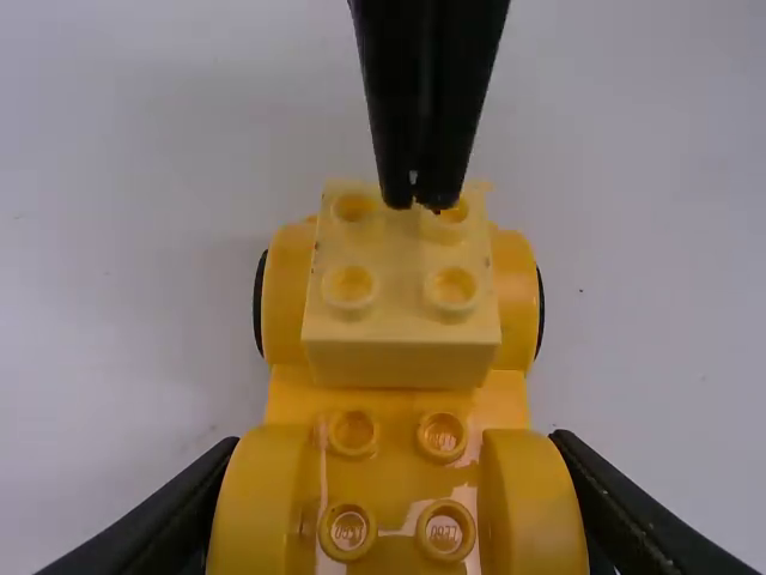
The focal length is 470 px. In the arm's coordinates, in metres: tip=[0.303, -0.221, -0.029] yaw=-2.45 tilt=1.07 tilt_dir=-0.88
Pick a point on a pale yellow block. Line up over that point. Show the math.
Pale yellow block: at (400, 352)
Where the gripper would land: (395, 461)
Error right in the picture ~ 0.000 m
Error up in the picture ~ 0.011 m
Picture right, in the arm's axes = (cos(yaw), sin(yaw)) = (cos(-2.45), sin(-2.45)) = (-0.770, -0.638)
Picture up, in the arm's axes = (-sin(yaw), cos(yaw)) = (0.638, -0.770)
Move = error right * picture right + error up * picture up = 0.000 * (-0.770, -0.638) + 0.011 * (0.638, -0.770) = (0.007, -0.008) m
Goal = tip + move = (0.303, -0.221) + (0.007, -0.008) = (0.310, -0.229) m
Length of the move = sqrt(0.007**2 + (-0.008)**2) = 0.011 m
Lined up before moving (within 0.02 m)? 0.011 < 0.02, so yes
